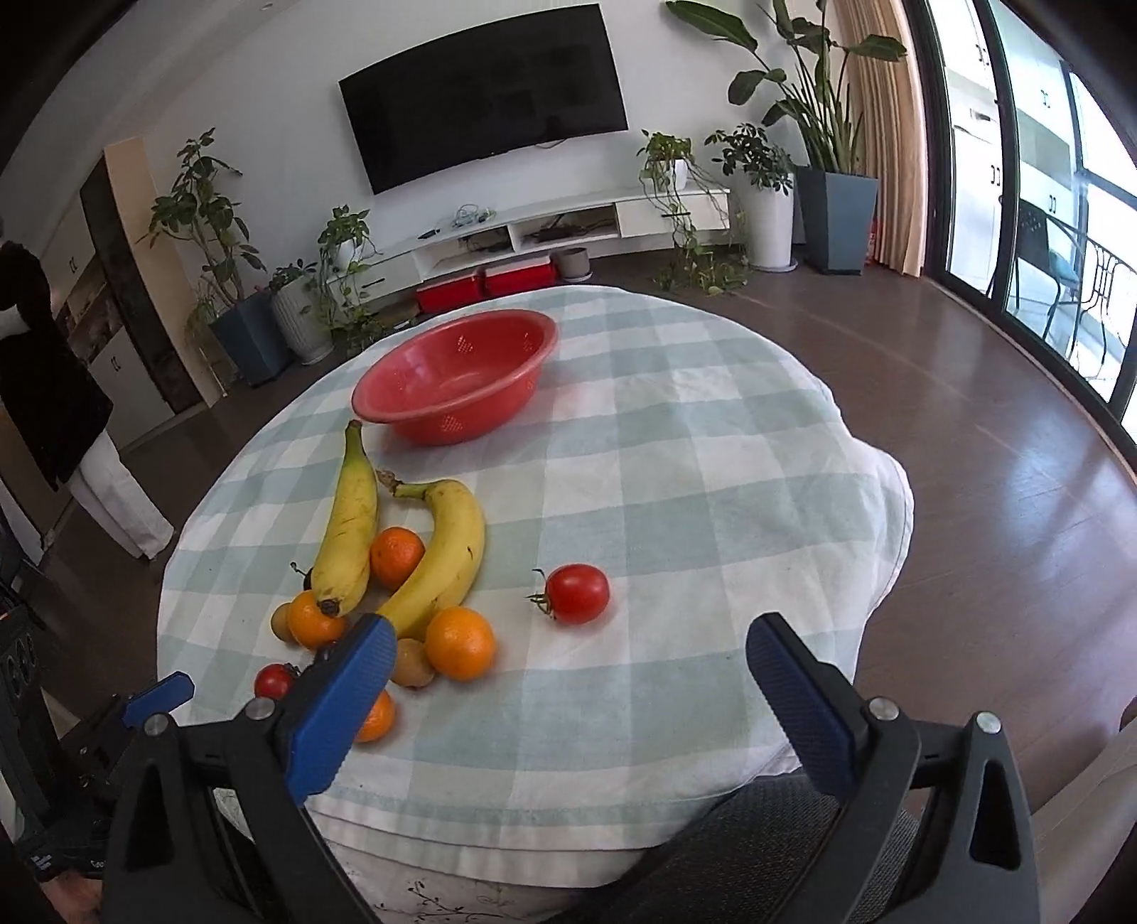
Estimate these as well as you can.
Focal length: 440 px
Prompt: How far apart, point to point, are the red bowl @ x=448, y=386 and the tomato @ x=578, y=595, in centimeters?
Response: Approximately 30.8 centimeters.

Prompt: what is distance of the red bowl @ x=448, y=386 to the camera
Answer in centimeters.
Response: Looks like 43.8 centimeters.

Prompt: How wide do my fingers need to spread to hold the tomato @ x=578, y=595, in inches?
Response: Around 1.3 inches across.

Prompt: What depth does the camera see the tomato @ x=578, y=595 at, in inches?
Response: 8.3 inches, roughly.

